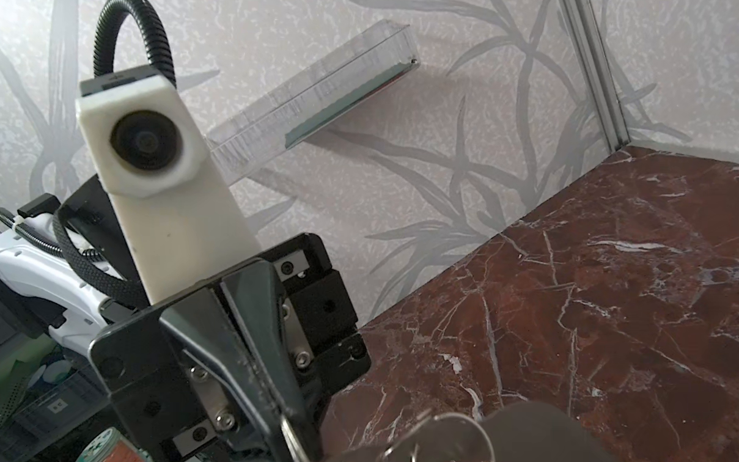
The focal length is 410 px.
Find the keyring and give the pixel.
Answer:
(492, 459)

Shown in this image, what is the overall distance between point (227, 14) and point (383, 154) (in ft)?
1.066

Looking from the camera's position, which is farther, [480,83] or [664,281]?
[480,83]

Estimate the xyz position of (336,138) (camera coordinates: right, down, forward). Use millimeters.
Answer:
(-59, -152, 747)

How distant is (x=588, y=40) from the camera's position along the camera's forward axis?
742mm

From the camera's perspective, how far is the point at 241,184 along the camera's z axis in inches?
29.27

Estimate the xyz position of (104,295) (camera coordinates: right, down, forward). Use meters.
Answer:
(-0.192, 0.045, 0.303)

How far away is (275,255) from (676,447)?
372mm

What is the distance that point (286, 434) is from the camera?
0.105 metres

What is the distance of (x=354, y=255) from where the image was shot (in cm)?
81.3

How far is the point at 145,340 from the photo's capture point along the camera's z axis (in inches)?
6.19

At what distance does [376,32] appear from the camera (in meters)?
0.657

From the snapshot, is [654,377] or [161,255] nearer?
[161,255]

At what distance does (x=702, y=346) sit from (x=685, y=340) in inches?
0.61

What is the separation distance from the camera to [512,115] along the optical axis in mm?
786

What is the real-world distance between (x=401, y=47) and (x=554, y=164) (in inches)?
15.82

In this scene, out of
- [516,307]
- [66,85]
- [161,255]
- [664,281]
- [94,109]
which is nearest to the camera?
[94,109]

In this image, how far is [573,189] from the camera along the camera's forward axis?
74.0cm
